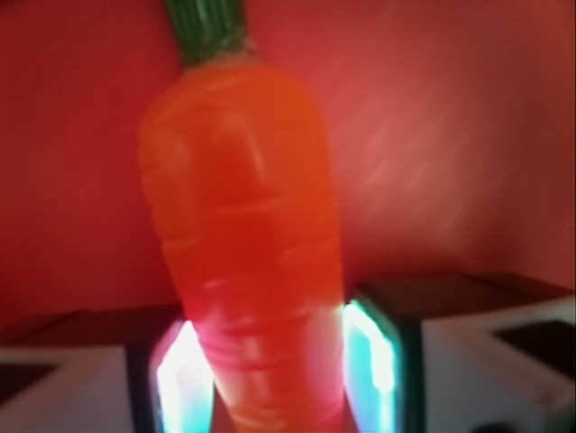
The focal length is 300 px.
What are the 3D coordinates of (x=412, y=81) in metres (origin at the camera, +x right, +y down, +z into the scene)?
(0.033, -0.033, 0.069)

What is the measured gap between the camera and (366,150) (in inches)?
2.84

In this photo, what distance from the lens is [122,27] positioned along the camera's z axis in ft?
0.23

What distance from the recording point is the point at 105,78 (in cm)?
7.2

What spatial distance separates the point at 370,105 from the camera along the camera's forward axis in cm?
7.0

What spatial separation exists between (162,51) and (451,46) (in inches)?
2.72

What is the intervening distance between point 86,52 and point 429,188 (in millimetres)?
94

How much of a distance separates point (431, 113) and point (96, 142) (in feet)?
0.28

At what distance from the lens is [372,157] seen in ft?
0.24

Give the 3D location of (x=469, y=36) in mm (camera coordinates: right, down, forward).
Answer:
(47, -44, 66)

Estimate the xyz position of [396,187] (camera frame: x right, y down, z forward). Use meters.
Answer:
(0.030, -0.008, 0.073)

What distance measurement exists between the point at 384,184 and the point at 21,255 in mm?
103

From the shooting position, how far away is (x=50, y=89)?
0.242 feet

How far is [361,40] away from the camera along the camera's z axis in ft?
0.22

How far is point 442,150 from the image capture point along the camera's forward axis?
0.232 feet

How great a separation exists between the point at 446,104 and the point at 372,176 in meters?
0.02

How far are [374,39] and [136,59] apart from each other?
58 mm

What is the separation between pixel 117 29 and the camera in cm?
7.0
